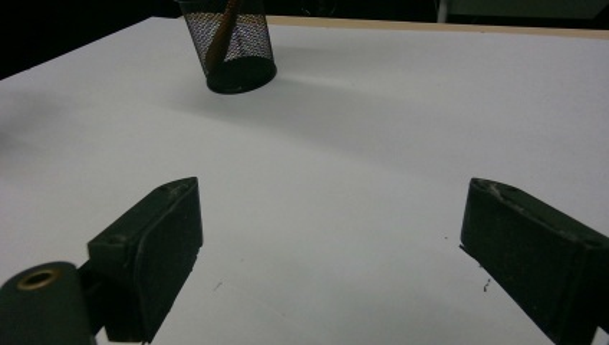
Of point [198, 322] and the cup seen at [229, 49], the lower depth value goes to point [198, 322].
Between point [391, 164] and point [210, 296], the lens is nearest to point [210, 296].
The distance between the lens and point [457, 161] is 22 cm.
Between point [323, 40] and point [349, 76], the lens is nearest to point [349, 76].
